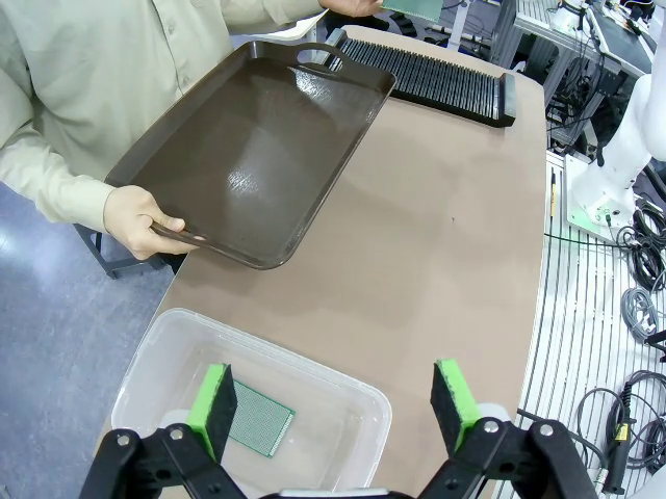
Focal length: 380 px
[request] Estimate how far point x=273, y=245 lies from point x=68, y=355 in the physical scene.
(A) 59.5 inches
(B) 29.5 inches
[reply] (A)
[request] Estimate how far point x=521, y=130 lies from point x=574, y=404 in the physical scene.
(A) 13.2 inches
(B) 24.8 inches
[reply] (B)
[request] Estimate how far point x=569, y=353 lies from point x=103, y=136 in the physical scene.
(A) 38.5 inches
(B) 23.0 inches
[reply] (A)
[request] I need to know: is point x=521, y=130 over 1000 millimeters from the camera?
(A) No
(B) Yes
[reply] (A)
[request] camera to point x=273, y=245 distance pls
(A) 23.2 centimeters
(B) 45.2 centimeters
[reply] (B)
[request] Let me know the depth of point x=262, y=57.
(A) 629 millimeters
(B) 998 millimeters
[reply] (A)
